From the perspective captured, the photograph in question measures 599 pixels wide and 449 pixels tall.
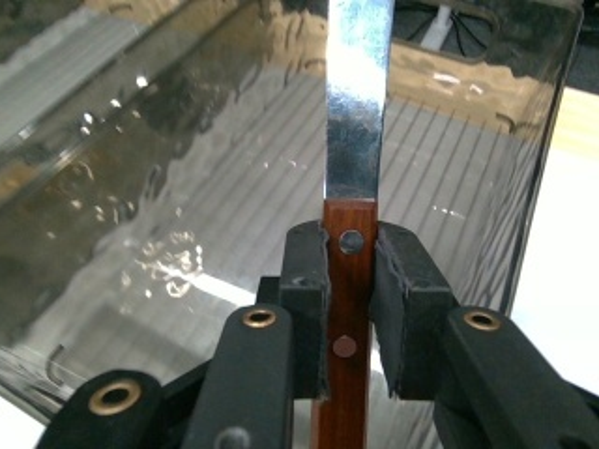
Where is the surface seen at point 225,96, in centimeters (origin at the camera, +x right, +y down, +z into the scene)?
(-4.2, -7.2, 22.9)

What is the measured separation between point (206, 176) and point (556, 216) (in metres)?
0.19

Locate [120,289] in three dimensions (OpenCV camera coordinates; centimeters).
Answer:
(-8.6, 3.1, 19.8)

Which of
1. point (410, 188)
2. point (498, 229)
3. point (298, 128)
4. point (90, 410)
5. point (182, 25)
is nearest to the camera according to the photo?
point (90, 410)

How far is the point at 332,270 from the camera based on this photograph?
0.09m

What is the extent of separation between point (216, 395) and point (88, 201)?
163 mm

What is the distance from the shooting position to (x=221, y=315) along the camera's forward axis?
0.625ft

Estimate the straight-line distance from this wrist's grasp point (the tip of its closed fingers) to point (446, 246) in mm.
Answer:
117

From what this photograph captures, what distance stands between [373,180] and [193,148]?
0.505ft

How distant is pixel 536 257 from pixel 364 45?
170 millimetres

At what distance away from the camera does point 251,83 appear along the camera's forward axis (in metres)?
0.24

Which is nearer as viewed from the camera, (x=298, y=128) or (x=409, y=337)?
(x=409, y=337)

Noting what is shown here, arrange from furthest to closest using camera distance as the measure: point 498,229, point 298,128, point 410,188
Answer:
1. point 298,128
2. point 410,188
3. point 498,229

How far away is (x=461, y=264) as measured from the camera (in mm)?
203

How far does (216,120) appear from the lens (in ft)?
0.75

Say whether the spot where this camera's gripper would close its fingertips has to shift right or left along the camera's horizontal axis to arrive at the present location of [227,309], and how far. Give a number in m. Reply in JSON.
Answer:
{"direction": "left", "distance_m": 0.045}

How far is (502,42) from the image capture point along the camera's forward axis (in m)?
0.23

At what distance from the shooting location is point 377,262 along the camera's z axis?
0.09 meters

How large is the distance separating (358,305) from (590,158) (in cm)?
22.7

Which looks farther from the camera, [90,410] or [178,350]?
[178,350]

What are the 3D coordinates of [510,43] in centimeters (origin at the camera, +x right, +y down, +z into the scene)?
(11.9, -10.2, 22.6)

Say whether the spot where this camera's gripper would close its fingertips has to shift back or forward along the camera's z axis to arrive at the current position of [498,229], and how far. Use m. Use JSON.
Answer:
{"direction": "forward", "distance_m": 0.054}

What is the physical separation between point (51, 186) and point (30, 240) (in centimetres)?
2.5

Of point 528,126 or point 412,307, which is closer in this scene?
point 412,307

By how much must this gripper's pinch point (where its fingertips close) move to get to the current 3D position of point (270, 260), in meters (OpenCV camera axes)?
(-0.025, 0.012, 0.093)

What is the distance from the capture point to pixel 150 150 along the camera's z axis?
0.20m

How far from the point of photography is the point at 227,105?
0.23 meters
